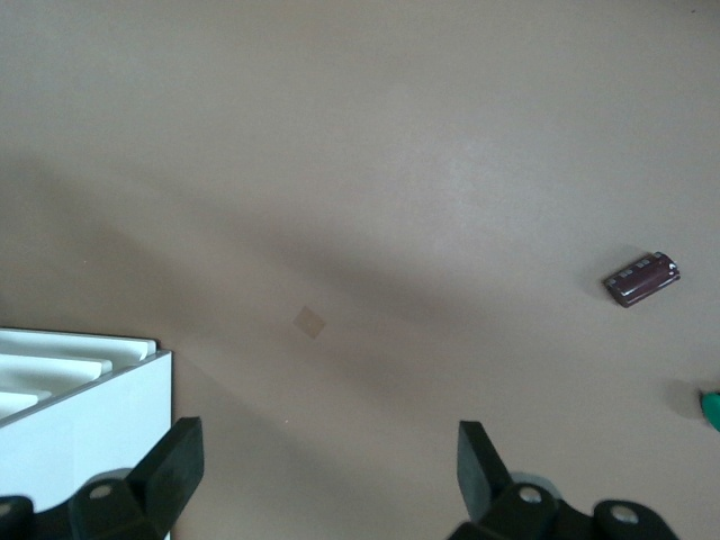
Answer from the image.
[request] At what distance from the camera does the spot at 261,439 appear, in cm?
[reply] 48.4 centimeters
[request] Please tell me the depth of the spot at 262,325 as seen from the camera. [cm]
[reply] 46.8 centimeters
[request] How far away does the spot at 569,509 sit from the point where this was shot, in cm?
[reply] 10.5 centimeters
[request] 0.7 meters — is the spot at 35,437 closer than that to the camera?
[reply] Yes
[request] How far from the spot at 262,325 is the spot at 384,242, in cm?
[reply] 15.9 centimeters
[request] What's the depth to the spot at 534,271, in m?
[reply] 0.417 meters
